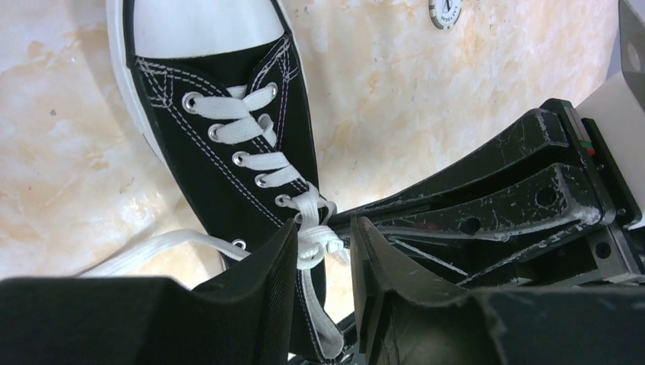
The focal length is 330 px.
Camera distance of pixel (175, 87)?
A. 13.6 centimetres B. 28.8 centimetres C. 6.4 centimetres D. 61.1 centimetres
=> A
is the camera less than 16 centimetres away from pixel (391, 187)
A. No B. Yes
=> A
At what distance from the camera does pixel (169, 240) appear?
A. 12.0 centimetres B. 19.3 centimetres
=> B
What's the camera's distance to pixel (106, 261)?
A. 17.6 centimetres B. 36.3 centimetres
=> A
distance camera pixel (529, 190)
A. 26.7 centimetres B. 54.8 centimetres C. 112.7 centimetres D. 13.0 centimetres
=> D
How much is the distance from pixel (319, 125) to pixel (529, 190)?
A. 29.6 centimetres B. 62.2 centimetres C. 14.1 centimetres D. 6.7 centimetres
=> C
